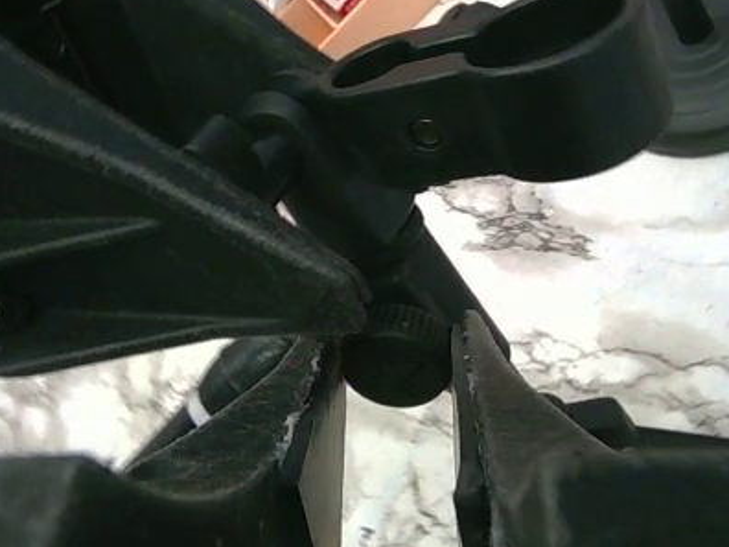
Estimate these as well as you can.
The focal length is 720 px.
**Question:** Nearer to camera: the spot at pixel <700, 286>, or the spot at pixel <172, 431>?
**Answer:** The spot at pixel <700, 286> is nearer the lens.

**Question:** How far is the spot at pixel <54, 426> from the spot at pixel <374, 223>?
**Answer:** Around 477 millimetres.

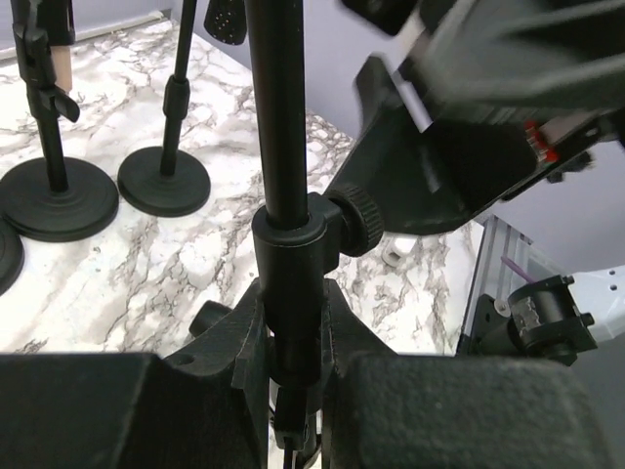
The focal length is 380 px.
**Question:** Nearer to camera: the spot at pixel <538, 135>, or the spot at pixel <397, 113>?
**Answer:** The spot at pixel <538, 135> is nearer the lens.

**Question:** How far is the spot at pixel <585, 249> from the spot at pixel <538, 135>?
**Answer:** Around 666 millimetres.

